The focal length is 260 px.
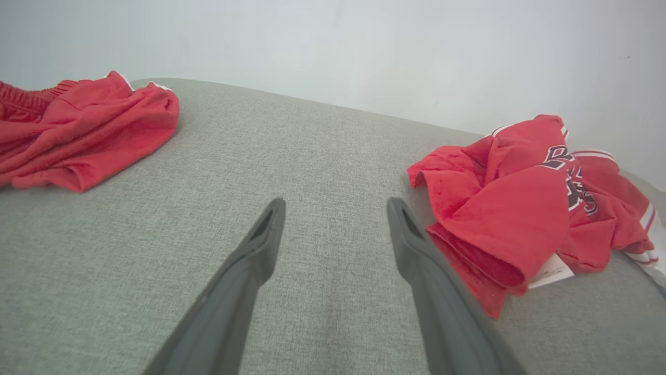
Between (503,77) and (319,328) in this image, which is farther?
(503,77)

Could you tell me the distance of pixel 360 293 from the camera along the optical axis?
173mm

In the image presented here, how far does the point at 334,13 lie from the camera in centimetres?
49.7

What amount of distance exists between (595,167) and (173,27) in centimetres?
76.7

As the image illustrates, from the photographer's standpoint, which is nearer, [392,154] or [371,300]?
[371,300]

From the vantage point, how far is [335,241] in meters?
0.197

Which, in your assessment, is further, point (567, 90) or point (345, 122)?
point (567, 90)

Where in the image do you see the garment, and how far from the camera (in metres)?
(521, 208), 0.191 metres

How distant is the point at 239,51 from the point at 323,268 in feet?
1.815

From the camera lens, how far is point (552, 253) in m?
0.162

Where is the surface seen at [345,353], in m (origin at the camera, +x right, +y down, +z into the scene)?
(0.008, 0.092, 0.149)

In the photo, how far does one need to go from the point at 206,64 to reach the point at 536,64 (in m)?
0.739

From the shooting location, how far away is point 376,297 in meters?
0.173

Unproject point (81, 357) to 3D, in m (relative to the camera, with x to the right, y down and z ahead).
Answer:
(-0.134, 0.085, 0.125)

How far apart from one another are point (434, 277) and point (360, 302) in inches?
4.30

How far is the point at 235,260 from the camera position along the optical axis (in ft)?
0.251

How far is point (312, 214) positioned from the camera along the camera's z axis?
212 mm

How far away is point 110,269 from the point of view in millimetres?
156
